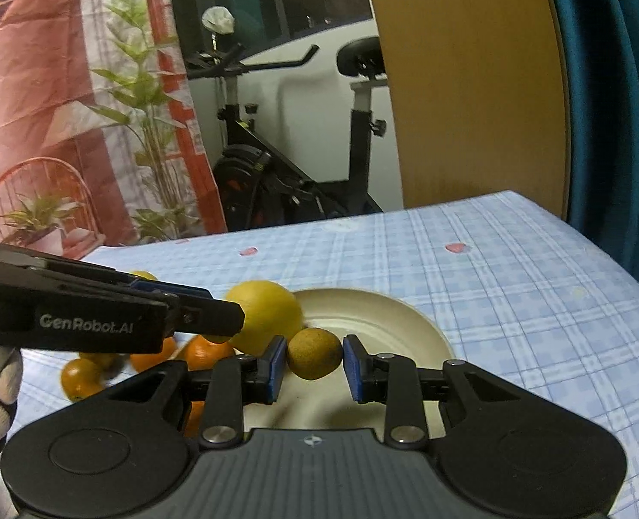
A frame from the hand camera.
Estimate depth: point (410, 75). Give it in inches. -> Depth: 18.5 inches.
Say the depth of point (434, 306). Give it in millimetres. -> About 258 millimetres from the camera.
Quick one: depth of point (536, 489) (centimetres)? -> Close to 3.4 centimetres.
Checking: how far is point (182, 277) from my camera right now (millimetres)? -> Point (182, 277) sits about 402 millimetres away.
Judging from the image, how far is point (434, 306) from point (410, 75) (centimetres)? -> About 41.7 centimetres.
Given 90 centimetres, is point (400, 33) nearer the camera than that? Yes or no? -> yes
